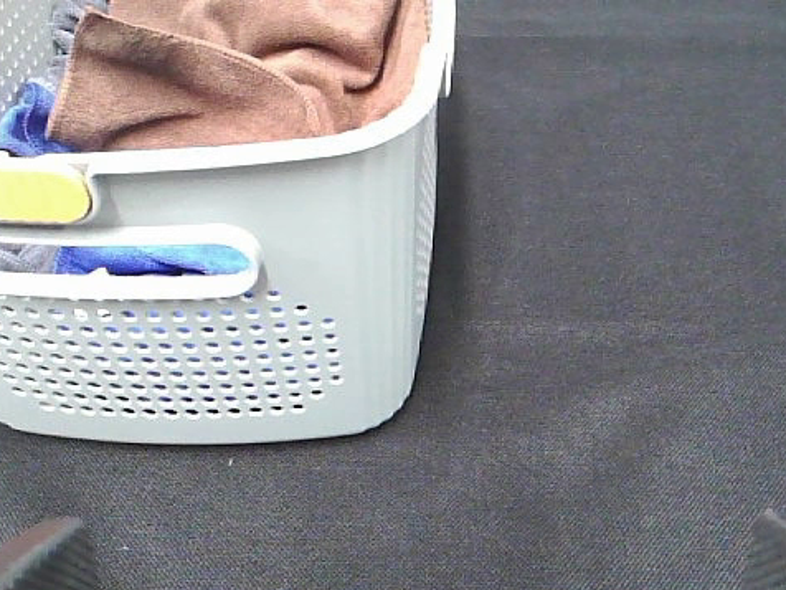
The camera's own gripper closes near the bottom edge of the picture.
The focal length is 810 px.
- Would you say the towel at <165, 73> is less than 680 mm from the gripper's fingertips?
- Yep.
